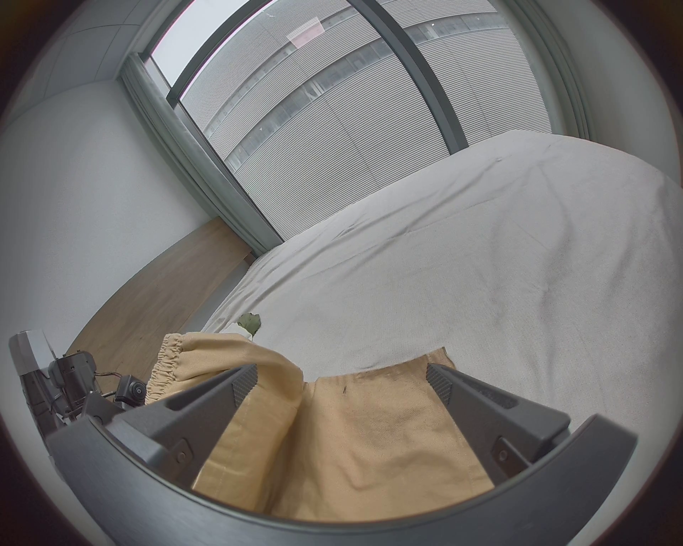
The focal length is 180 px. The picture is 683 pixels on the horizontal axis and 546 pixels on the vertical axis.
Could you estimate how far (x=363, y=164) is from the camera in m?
1.031

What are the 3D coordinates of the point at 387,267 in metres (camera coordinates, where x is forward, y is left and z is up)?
(0.369, -0.095, 0.013)

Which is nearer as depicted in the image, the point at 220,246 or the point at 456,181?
the point at 456,181

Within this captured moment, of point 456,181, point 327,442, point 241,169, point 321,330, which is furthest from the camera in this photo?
point 241,169

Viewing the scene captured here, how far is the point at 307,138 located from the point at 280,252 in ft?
2.445

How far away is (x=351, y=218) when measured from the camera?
800 mm

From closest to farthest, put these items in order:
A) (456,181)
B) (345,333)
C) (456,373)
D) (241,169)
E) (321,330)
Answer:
(456,373) → (345,333) → (321,330) → (456,181) → (241,169)

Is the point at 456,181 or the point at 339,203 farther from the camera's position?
the point at 339,203

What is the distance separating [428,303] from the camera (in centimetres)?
24.7

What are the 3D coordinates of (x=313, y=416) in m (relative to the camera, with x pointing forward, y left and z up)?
(0.197, 0.034, -0.181)

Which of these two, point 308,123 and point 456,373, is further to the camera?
point 308,123

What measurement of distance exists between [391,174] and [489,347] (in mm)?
1137

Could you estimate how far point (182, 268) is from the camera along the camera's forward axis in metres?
0.899

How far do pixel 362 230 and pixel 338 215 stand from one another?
45.8 centimetres

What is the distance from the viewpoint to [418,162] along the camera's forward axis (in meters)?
0.969

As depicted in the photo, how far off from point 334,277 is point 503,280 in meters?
0.353

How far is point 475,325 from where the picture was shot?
0.180m

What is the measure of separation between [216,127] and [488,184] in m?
1.677

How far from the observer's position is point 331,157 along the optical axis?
40.81 inches

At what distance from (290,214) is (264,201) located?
0.745 feet

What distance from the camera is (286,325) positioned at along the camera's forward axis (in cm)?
42.1

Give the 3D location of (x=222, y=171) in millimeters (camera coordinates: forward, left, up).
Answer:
(1101, 866, 749)

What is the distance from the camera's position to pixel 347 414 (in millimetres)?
189
